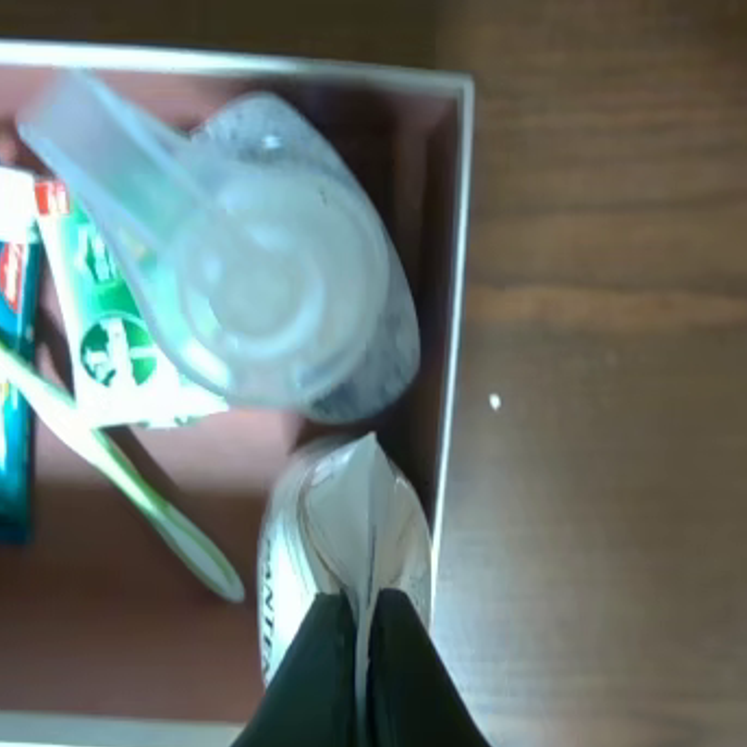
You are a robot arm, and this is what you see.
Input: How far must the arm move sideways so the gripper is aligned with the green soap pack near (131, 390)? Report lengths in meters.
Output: 0.080 m left.
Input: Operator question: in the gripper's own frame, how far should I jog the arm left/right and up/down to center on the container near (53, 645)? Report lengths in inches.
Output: 4.4 in left and 4.7 in down.
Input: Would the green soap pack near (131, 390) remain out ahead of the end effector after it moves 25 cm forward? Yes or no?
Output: No.
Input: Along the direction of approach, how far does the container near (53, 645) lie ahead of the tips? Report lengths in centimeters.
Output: 11.9 cm.
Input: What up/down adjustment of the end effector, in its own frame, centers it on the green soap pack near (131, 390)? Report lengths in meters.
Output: 0.032 m down.
